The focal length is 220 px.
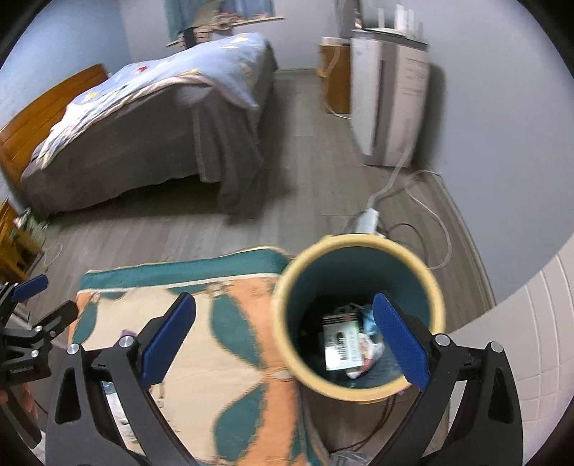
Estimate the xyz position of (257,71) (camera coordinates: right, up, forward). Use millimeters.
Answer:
(-136, 818, 879)

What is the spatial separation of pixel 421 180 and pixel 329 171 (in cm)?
42.6

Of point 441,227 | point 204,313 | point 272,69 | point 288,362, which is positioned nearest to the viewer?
point 288,362

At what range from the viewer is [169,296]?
0.35m

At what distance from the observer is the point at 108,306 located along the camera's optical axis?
1.115ft

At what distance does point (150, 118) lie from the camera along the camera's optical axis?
571 mm

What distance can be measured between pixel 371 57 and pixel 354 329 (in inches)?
34.41

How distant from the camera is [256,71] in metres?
0.86

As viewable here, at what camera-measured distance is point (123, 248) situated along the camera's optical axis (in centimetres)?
74.8

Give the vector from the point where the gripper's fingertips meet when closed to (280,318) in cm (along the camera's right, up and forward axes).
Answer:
(-0.7, -7.7, 15.4)

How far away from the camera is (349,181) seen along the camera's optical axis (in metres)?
0.85

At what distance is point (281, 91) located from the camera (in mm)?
1760

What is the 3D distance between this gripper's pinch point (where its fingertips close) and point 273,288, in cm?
22.1

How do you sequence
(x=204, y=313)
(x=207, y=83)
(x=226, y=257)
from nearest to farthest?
(x=204, y=313)
(x=226, y=257)
(x=207, y=83)

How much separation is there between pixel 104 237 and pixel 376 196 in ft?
4.04

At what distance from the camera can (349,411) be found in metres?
0.37

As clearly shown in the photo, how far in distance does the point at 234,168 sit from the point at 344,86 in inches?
39.58

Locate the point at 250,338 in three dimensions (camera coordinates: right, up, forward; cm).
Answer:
(-4.9, -15.0, 29.3)

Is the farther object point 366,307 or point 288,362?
point 366,307

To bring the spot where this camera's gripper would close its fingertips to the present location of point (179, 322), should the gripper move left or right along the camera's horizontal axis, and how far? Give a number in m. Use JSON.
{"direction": "left", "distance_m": 0.050}

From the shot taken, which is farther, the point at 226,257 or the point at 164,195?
the point at 164,195

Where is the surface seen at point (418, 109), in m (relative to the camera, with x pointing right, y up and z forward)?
(0.538, 0.501, 0.659)

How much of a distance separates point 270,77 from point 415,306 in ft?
6.29

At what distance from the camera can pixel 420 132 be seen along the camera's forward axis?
79.8 cm

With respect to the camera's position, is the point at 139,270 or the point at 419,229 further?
the point at 419,229

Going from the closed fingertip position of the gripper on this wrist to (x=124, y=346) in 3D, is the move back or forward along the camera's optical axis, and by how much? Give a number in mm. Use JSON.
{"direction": "back", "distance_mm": 71}

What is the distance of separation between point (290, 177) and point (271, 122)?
0.63 metres
